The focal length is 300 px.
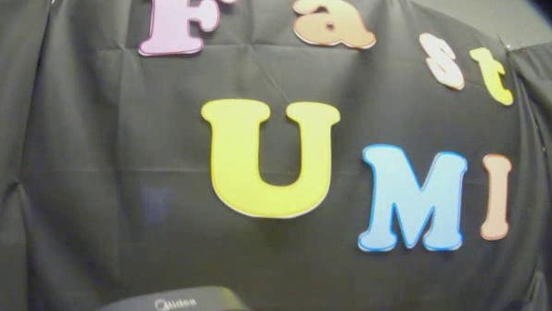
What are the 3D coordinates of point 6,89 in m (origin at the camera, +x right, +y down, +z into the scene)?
(-0.700, -0.270, 0.559)

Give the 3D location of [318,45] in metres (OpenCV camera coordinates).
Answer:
(0.145, -0.360, 0.811)

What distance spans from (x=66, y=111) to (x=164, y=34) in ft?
1.246

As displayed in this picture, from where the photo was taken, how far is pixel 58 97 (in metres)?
0.669

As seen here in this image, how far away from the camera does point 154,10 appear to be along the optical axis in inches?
30.65

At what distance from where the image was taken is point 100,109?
0.719 meters

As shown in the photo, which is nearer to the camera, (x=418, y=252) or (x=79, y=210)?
(x=79, y=210)

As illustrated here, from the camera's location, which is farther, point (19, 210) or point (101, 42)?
point (101, 42)

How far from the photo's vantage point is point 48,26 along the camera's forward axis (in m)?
0.718

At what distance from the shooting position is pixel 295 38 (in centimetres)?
81.0

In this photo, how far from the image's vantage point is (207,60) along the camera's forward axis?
77.8cm

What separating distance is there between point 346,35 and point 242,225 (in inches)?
27.10

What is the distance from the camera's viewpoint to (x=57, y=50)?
0.695 meters

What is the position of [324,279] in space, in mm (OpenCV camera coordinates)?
(146, 355, 718)

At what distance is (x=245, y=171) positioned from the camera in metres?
0.733

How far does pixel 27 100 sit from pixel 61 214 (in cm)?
41.5

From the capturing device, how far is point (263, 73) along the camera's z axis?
783 millimetres

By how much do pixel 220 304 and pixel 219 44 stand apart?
2.493ft

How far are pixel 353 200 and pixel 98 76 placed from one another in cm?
80.1

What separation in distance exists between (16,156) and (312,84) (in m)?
0.835

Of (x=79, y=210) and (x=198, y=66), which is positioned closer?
(x=79, y=210)
